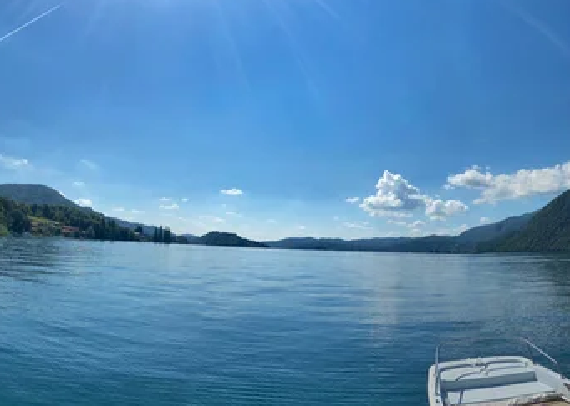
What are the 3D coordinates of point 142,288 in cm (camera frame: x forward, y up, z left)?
(4839, -963, 1526)

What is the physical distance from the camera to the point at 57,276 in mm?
52818

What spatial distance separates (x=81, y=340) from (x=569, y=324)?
32.0 metres

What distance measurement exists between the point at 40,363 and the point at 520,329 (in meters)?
28.1

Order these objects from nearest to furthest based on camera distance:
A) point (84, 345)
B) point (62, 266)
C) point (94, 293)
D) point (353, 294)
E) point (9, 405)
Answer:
point (9, 405) < point (84, 345) < point (94, 293) < point (353, 294) < point (62, 266)

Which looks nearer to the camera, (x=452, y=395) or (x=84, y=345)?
(x=452, y=395)

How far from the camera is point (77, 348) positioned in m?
21.4

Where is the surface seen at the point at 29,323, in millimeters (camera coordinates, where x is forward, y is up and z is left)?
(25996, -7099, 14545)

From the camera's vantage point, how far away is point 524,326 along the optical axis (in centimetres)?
2886

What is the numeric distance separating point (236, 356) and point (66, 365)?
7.22 meters

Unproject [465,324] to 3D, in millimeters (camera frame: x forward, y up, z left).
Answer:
(29802, -9079, -13361)

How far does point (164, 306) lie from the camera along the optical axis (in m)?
35.9

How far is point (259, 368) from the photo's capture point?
1911cm

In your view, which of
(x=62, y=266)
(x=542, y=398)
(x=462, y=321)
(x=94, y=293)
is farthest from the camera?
(x=62, y=266)

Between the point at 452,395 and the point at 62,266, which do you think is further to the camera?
the point at 62,266

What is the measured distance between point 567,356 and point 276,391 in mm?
16235

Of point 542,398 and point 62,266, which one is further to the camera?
point 62,266

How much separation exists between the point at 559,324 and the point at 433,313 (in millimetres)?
9449

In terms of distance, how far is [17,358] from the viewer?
62.8 ft

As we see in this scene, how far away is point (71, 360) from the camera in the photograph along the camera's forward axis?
19.4 m

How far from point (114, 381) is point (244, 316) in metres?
16.4

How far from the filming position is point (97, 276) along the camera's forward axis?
187 feet

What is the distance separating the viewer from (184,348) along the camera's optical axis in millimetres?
22264
